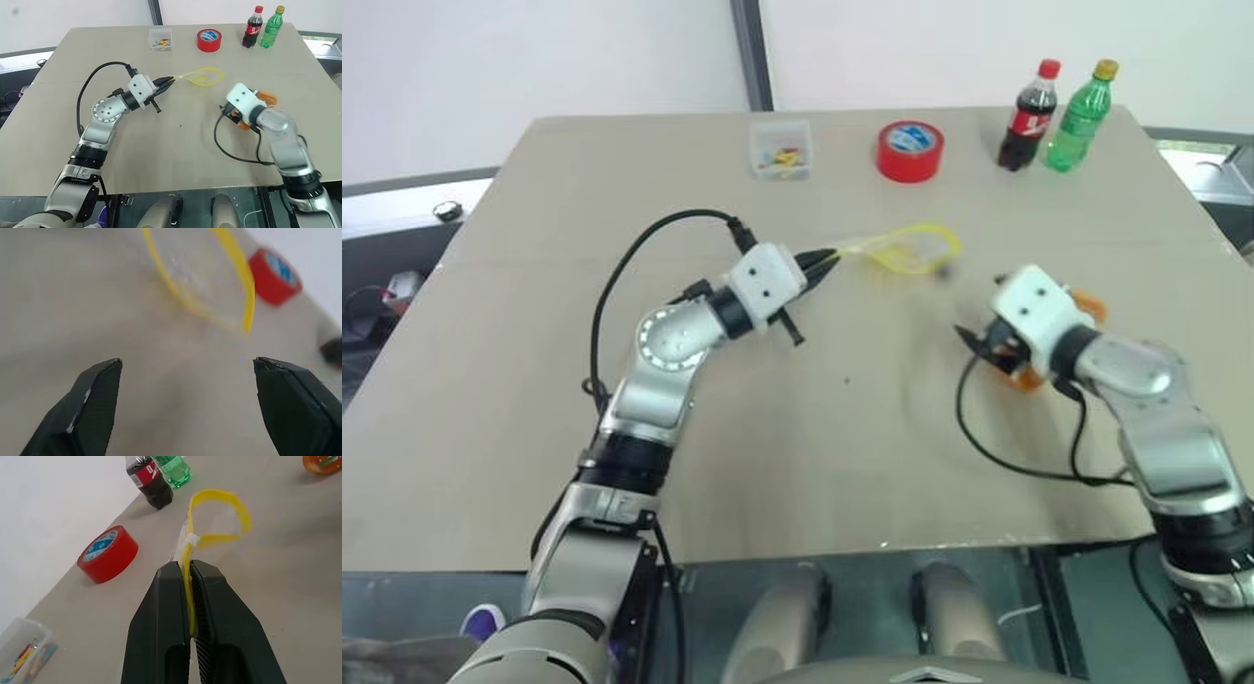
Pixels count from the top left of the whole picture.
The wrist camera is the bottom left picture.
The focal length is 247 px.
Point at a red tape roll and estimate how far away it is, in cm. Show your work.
Pixel: (107, 552)
Edge pixels: (87, 576), (129, 534)
Size in the image = √((129 − 87)² + (576 − 534)²) = 59 px
Actual size ≈ 10.8 cm
Distance from the camera = focal length × actual size ÷ size in the image = 247 × 10.8 ÷ 59 = 45.2 cm
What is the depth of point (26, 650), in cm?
39.3
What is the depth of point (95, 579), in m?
0.45
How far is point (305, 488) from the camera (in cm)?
30.6
